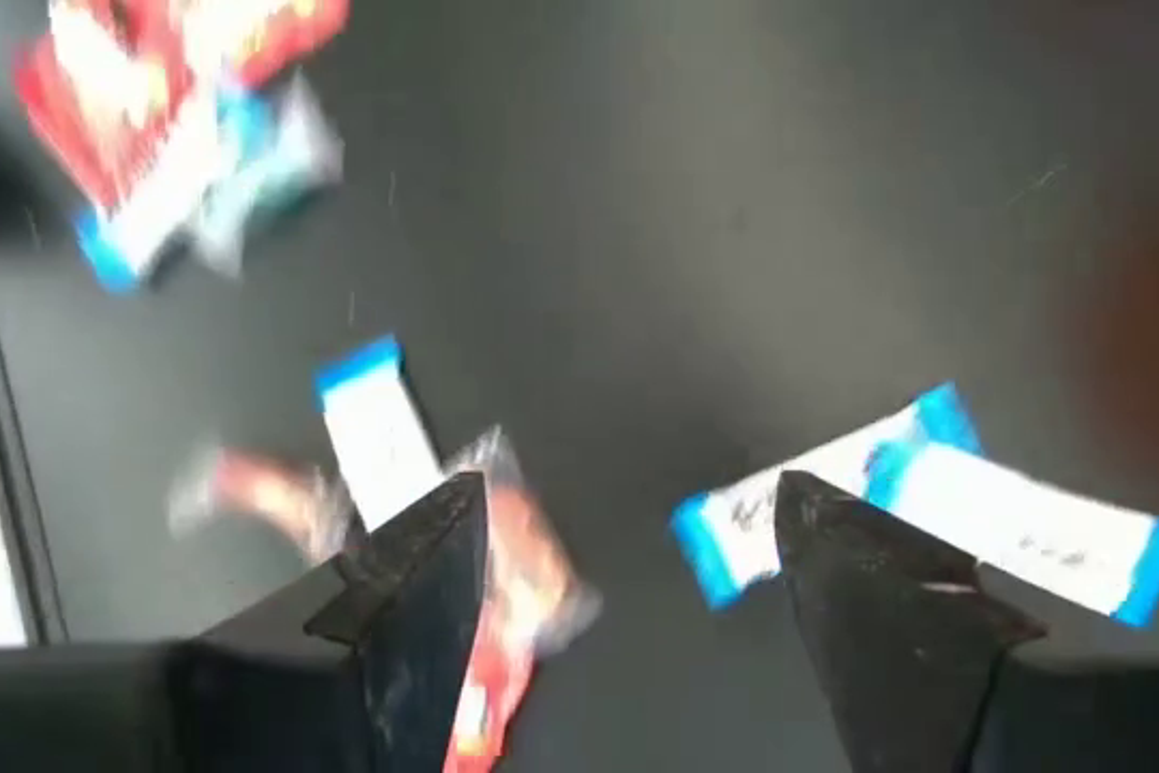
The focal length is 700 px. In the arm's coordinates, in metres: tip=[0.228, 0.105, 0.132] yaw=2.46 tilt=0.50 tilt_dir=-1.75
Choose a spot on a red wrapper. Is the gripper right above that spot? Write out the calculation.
Red wrapper: pixel (499, 677)
Spot straight below the gripper: (705, 464)
Error right in the image ≈ -0.072 m
Error up in the image ≈ -0.075 m
Image right, in the arm's axes = (cos(yaw), sin(yaw)) = (cos(2.46), sin(2.46)) = (-0.777, 0.630)
Image up, in the arm's axes = (-sin(yaw), cos(yaw)) = (-0.630, -0.777)
Move = error right × image right + error up × image up = -0.072 × (-0.777, 0.630) + (-0.075) × (-0.630, -0.777) = (0.103, 0.013) m
Goal = tip + move = (0.228, 0.105) + (0.103, 0.013) = (0.331, 0.118) m
Length of the move = √(0.103² + 0.013²) = 0.104 m
Lined up (within 0.02 m)? 0.104 ≥ 0.02, so no
